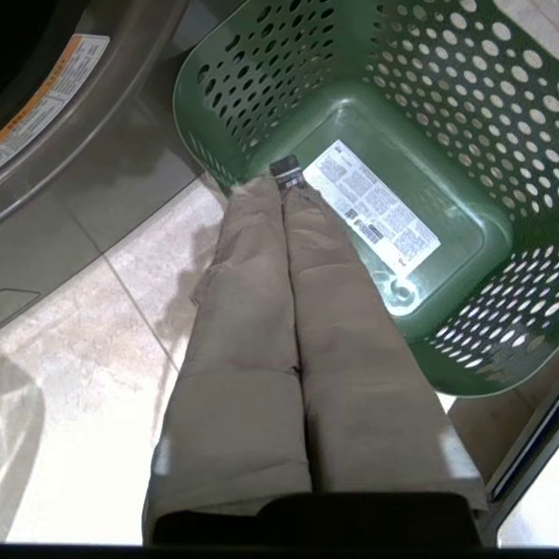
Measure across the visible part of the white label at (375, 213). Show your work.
Physical span: about 18.7 cm
Opposite edges: (318, 157), (422, 260)
Apparent span = sqrt((422 - 318)^2 + (260 - 157)^2) = 146 px
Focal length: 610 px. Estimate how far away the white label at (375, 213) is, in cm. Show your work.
Depth = focal length * physical span / apparent span = 610 * 18.7 / 146 = 78.1 cm
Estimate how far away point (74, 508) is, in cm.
78.5
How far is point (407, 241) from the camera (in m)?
0.764
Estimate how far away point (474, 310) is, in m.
0.667
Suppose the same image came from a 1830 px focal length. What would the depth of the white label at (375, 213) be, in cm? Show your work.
Depth = focal length * physical span / apparent span = 1830 * 18.7 / 146 = 234.4 cm
